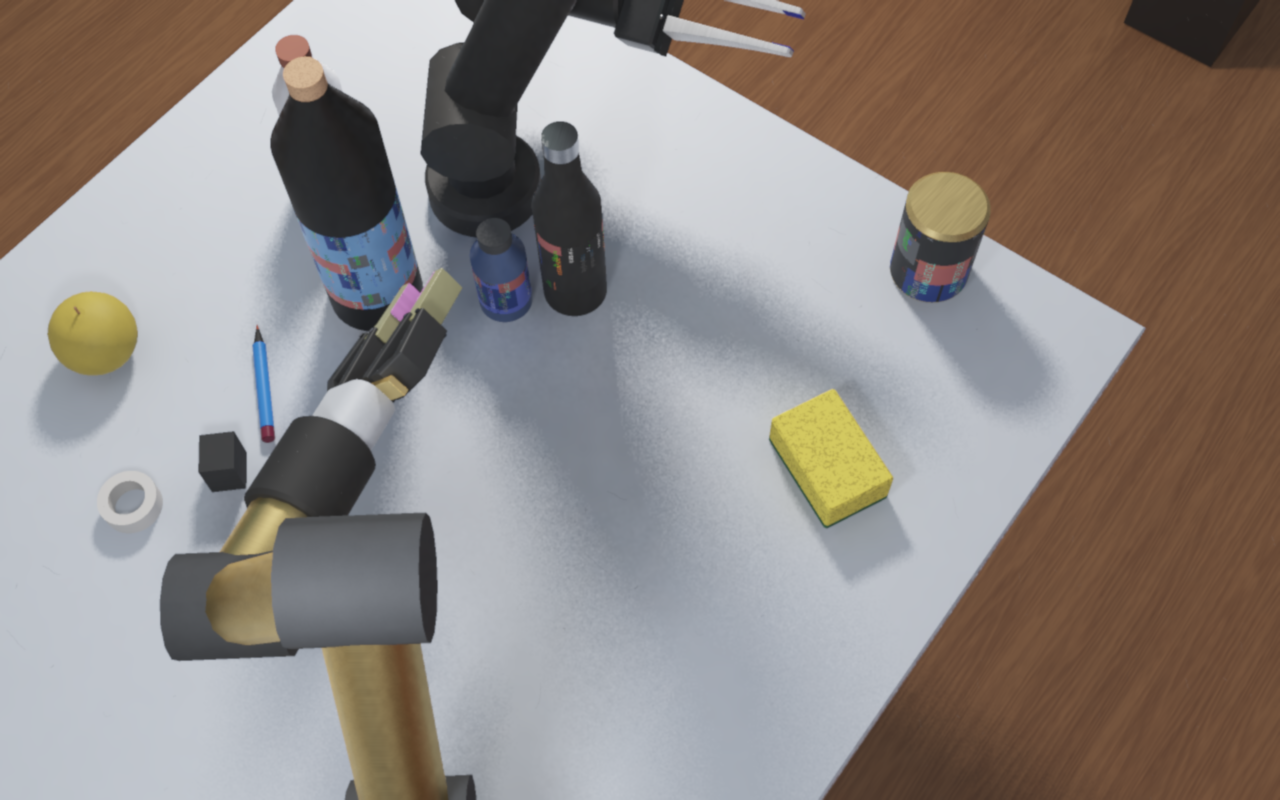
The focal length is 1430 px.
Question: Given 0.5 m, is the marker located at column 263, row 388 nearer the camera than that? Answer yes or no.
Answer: no

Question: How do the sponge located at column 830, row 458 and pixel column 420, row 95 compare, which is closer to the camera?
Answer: The sponge located at column 830, row 458 is closest.

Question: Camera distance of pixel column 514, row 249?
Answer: Around 1.26 m.

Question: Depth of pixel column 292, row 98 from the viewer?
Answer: Maybe 1.08 m.

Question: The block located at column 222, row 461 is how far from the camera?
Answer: 1.22 m or so.

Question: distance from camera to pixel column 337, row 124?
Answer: Approximately 1.10 m.

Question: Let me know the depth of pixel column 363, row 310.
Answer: 1.30 m, roughly.

